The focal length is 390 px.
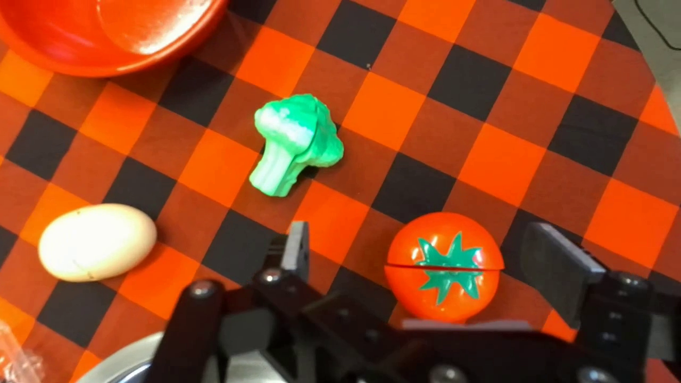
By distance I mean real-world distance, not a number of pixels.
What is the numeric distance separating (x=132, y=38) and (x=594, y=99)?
31.5 centimetres

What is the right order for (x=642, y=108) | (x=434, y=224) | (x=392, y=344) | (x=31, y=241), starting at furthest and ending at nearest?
(x=31, y=241) → (x=642, y=108) → (x=434, y=224) → (x=392, y=344)

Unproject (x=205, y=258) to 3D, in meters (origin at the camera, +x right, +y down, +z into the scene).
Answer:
(-0.089, 0.043, 0.256)

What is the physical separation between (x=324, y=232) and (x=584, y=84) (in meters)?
0.191

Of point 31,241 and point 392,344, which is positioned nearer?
point 392,344

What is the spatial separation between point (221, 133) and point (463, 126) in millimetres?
161

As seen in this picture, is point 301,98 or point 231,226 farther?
point 231,226

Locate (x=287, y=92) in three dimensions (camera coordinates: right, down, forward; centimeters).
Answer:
(-3.6, -6.8, 26.6)

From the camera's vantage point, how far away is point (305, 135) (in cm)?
20.5

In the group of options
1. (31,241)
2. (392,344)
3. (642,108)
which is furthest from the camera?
(31,241)

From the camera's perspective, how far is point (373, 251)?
9.73 inches

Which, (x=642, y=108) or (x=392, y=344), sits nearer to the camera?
(x=392, y=344)

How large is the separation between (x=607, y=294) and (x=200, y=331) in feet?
0.346

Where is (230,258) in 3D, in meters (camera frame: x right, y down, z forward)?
(-0.072, 0.043, 0.254)

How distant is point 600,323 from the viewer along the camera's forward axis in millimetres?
90

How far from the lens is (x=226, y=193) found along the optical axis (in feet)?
0.854

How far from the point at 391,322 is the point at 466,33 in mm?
194

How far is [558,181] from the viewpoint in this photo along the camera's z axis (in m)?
0.243

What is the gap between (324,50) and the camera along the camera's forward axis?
0.267 metres

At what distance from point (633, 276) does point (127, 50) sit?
31.6cm

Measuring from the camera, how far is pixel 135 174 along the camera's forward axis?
267mm

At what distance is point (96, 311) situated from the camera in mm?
255

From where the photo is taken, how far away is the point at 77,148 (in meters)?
0.273
